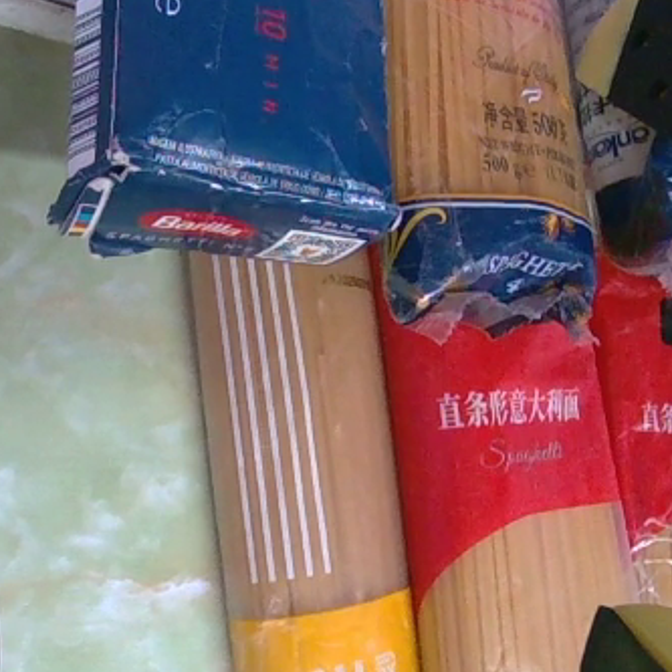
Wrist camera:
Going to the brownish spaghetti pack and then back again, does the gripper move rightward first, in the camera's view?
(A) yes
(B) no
A
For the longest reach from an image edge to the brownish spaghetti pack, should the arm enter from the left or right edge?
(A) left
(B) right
A
